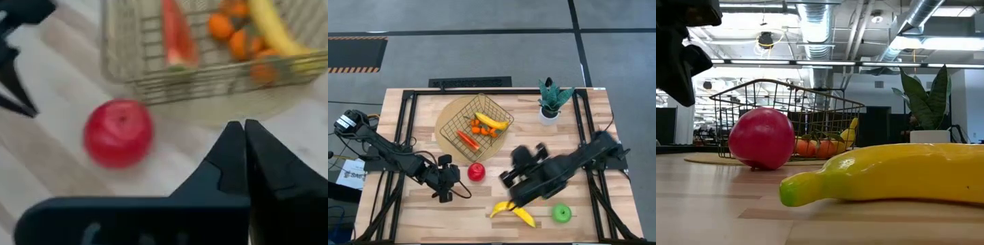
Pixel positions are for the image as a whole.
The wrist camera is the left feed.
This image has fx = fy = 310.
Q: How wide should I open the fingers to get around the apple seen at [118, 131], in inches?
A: 2.9 inches, roughly.
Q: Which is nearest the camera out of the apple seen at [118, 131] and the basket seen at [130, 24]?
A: The apple is closer to the camera.
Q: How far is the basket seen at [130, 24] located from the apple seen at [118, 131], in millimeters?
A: It's about 212 millimeters.
